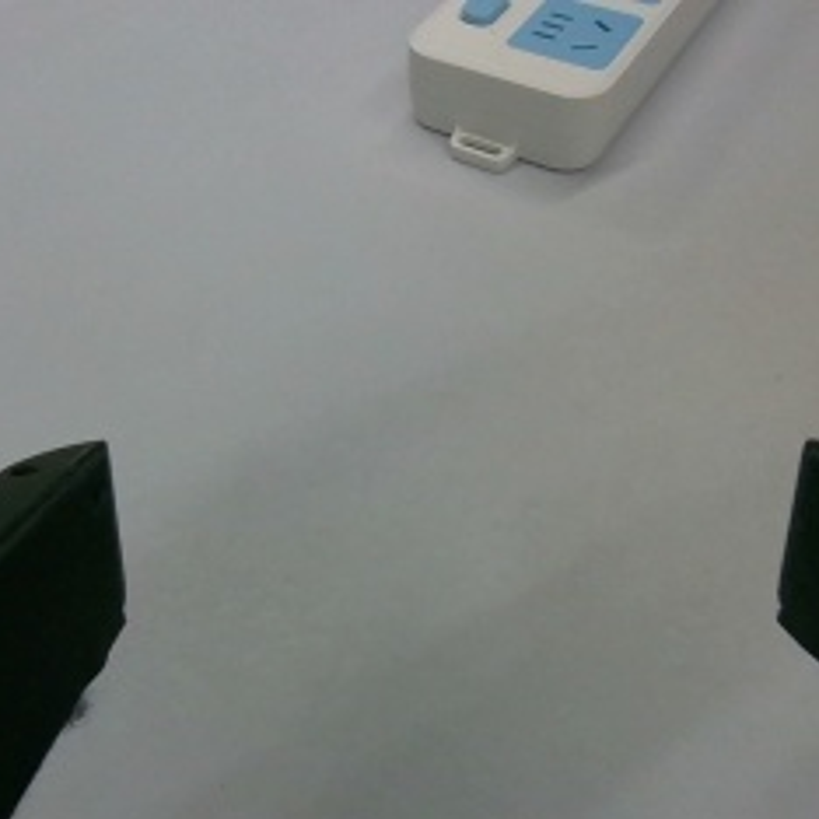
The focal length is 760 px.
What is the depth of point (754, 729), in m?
0.15
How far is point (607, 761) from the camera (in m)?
0.15
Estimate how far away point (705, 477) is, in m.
0.18
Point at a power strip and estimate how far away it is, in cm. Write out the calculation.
Position in the image: (533, 71)
Edges: (411, 85), (652, 85)
Size in pixels = 652 − 411 = 241 px
Real size ≈ 8.0 cm
Distance = focal length × real size / size in pixels = 760 × 8.0 / 241 = 25.2 cm
